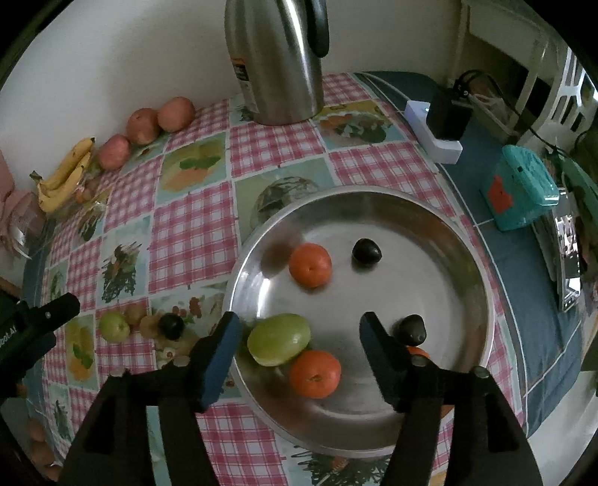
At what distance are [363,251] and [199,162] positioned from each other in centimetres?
25.4

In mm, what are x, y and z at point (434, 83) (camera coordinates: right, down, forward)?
(303, -386, 330)

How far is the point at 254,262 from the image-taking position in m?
0.194

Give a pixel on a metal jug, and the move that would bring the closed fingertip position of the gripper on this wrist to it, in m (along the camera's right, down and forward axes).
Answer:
(276, 60), offset (-0.027, -0.277, 0.075)

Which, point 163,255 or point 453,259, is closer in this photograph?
point 453,259

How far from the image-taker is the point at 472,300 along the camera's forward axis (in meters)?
0.158

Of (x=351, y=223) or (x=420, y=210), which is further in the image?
(x=351, y=223)

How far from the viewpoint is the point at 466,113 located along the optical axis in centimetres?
17.1

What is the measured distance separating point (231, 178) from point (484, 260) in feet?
1.022

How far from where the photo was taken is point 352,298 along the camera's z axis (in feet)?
0.644

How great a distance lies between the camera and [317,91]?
269mm

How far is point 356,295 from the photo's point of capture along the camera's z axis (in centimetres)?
19.7

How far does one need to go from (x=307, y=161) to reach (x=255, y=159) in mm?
68

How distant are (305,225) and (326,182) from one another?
6.8cm

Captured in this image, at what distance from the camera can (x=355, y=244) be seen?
0.651 ft

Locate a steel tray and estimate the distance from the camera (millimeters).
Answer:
(467,269), 166 millimeters

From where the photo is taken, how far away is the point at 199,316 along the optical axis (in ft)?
0.679

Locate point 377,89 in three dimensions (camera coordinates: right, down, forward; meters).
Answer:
(0.143, -0.302, 0.315)
